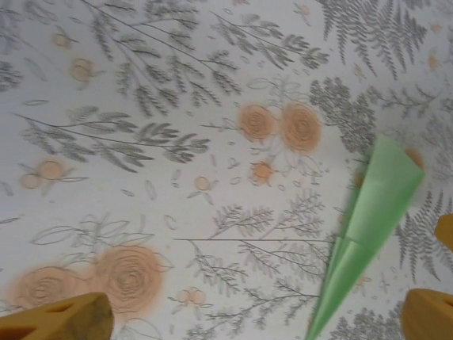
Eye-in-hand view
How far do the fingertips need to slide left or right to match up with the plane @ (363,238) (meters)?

0.100 meters to the right

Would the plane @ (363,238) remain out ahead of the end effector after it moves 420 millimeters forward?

No

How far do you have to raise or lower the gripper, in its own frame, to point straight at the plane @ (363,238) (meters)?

0.091 meters down

